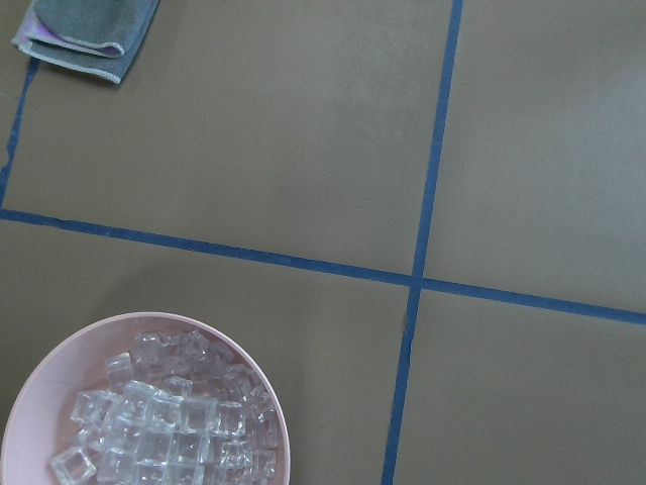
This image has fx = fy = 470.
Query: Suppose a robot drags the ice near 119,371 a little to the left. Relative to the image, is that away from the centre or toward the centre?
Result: Away from the centre
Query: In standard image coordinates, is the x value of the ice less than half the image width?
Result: Yes
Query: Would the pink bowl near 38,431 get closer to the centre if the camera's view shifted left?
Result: Yes
